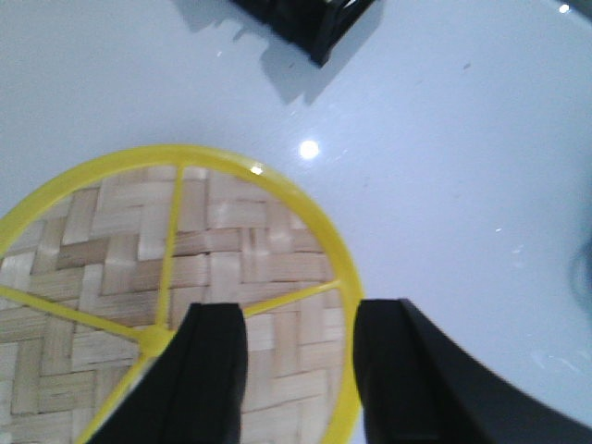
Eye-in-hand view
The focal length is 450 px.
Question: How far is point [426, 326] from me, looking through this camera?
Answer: ~9.7 cm

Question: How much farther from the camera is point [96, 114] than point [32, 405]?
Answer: ~21.0 cm

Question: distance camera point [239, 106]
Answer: ~42.9 cm

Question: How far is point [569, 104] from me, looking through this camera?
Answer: ~46.6 cm

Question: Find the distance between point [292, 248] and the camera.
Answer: ~24.7 cm

